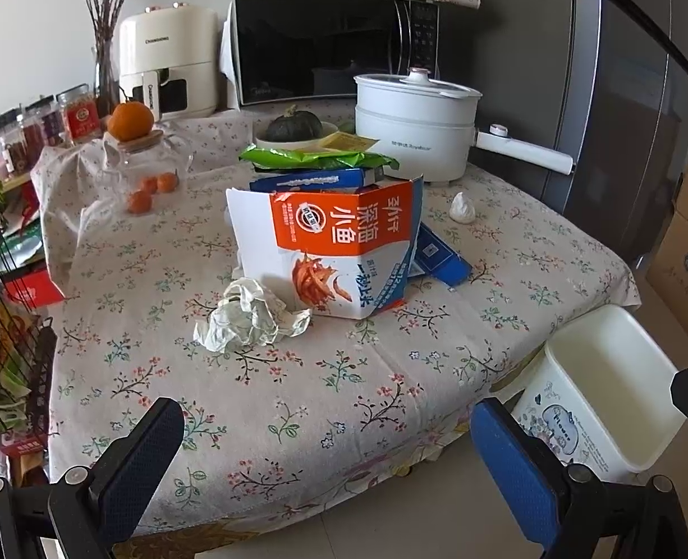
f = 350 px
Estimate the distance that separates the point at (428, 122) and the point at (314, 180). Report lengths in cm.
22.4 cm

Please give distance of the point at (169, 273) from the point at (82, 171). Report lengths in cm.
48.5 cm

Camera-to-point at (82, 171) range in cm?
57.7 cm

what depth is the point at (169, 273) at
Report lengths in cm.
37.5 cm

